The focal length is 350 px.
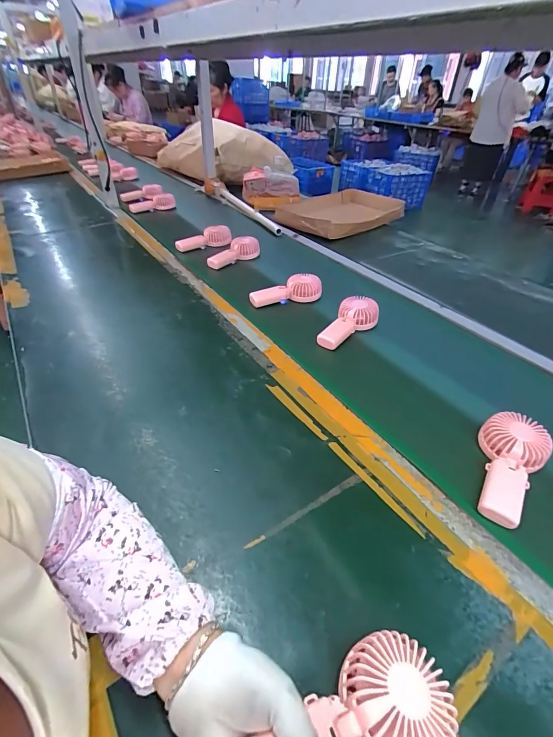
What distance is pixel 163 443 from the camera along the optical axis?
51.3cm

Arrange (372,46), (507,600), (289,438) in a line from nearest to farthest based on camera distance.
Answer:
(507,600) → (289,438) → (372,46)

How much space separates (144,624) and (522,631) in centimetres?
36.3

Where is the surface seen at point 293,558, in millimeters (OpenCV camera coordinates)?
(19, 217, 399)

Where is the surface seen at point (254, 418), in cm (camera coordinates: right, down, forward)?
(-3.6, 7.9, 55.7)

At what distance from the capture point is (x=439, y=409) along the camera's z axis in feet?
1.98

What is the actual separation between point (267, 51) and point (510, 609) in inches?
52.48

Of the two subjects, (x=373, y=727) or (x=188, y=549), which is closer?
(x=373, y=727)

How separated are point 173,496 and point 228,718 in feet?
0.78

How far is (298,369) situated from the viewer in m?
0.66

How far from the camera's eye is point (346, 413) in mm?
576

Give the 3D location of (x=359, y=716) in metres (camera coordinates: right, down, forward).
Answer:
(0.063, 0.266, 0.267)

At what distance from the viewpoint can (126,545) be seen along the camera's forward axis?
33.5 cm

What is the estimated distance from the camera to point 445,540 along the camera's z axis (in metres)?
0.42

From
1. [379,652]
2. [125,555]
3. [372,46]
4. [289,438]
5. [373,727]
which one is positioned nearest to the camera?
[373,727]

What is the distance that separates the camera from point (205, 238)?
1082 mm

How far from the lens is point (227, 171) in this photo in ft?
4.95

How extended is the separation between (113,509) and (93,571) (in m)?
0.06

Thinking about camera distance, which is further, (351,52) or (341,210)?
(341,210)

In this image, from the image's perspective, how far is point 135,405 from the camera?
580mm

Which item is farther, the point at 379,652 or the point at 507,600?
the point at 507,600

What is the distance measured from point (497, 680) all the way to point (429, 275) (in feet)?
3.10

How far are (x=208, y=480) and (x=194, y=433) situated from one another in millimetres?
85
